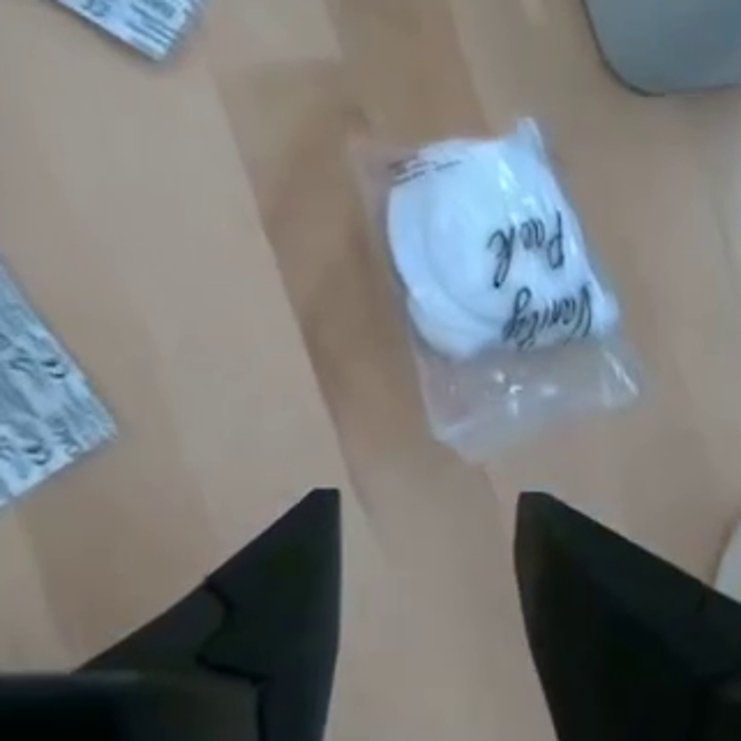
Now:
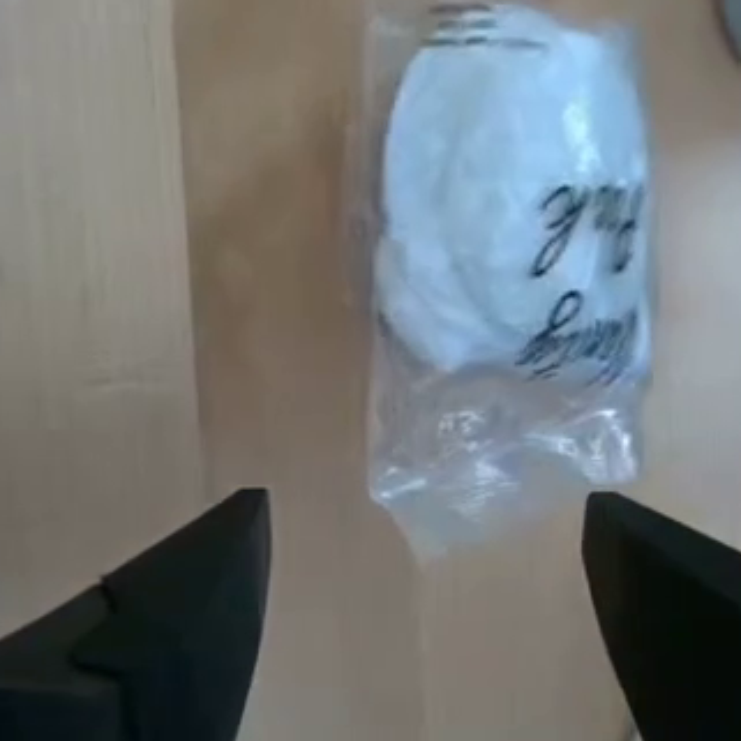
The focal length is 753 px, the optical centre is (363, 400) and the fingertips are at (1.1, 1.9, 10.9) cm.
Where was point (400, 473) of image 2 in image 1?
[451, 420]
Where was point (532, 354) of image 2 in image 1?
[509, 333]
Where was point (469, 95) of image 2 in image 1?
[426, 202]
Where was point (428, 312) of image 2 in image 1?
[443, 327]
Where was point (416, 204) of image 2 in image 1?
[417, 270]
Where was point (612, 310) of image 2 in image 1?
[562, 291]
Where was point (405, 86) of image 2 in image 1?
[390, 211]
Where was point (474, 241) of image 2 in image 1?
[454, 279]
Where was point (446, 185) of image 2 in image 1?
[429, 254]
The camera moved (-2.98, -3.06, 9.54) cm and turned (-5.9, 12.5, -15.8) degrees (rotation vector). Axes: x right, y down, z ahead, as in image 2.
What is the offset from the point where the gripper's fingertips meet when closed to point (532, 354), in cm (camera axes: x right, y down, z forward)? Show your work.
Match in image 1: (509, 333)
Lens distortion: small
With the camera's turn undone = (509, 333) rotated by (5.9, -12.5, 15.8) degrees = (369, 277)
Parallax in x = 369 - 532 = -163 px
Pixels from centre = 369 - 363 = 6 px
Depth = (focal length · move right - pixels from centre · move ahead) / parallax = (753 · (-2.98) - 6 · 9.54) / (-163) = (-2243.94 - 57.24) / (-163) = -2301.18 / (-163) = 14.1 cm
Right of the camera = (x - centre x) · depth / focal length = (532 - 363) · 14.1 / 753 = 3.2 cm
Down from the camera = (y - centre y) · depth / focal length = (354 - 400) · 14.1 / 753 = -0.9 cm
From the fingertips = (right, down, depth) - fingertips = (3.2, -0.9, 14.1) - (1.1, 1.9, 10.9) = (2.1, -2.8, 3.2) cm
If I closed now, would that point be between the fingertips? no
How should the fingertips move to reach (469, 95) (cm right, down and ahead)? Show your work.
Match in image 1: (426, 202)
Lens distortion: small
With the camera's turn undone = (426, 202) rotated by (5.9, -12.5, 15.8) degrees = (327, 121)
Parallax in x = 327 - 469 = -142 px
Pixels from centre = 327 - 363 = -36 px
Depth = (focal length · move right - pixels from centre · move ahead) / parallax = (753 · (-2.98) - (-36) · 9.54) / (-142) = (-2243.94 - (-343.44)) / (-142) = -1900.5 / (-142) = 13.4 cm
Right of the camera = (x - centre x) · depth / focal length = (469 - 363) · 13.4 / 753 = 1.9 cm
Down from the camera = (y - centre y) · depth / focal length = (95 - 400) · 13.4 / 753 = -5.4 cm
From the fingertips = (right, down, depth) - fingertips = (1.9, -5.4, 13.4) - (1.1, 1.9, 10.9) = (0.8, -7.3, 2.5) cm
If I closed now, would that point be between the fingertips? no
